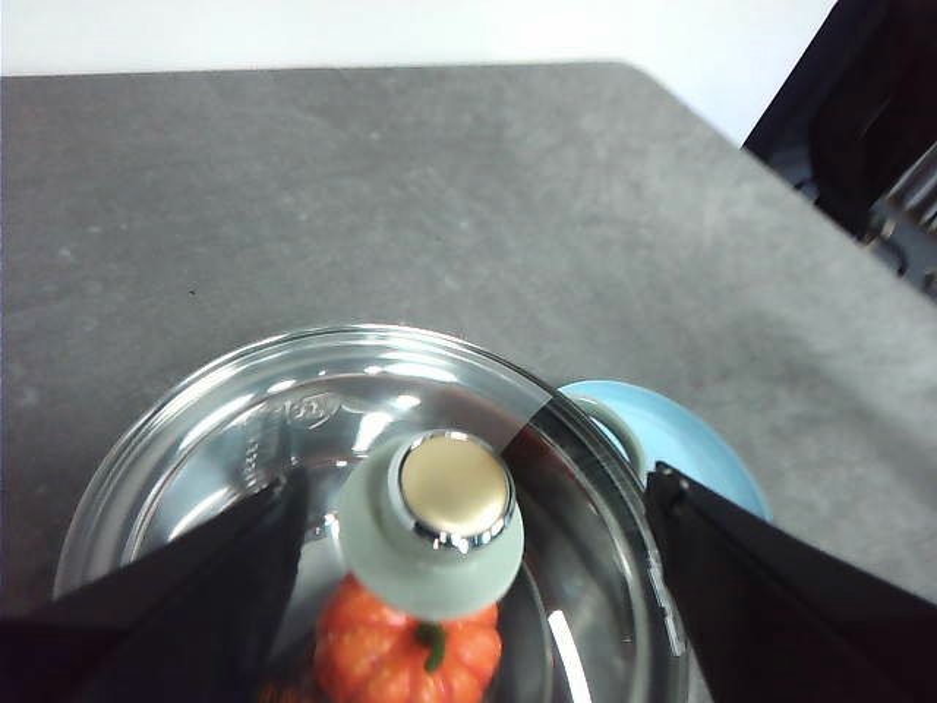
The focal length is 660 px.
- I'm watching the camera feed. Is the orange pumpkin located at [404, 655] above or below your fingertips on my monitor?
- Below
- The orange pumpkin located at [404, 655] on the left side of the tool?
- Yes
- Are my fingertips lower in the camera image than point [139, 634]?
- No
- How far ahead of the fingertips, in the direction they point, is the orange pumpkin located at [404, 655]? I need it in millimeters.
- 105 millimeters
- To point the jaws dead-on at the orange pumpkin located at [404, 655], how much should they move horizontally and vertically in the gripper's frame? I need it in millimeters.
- 31 millimeters to the left; 139 millimeters down
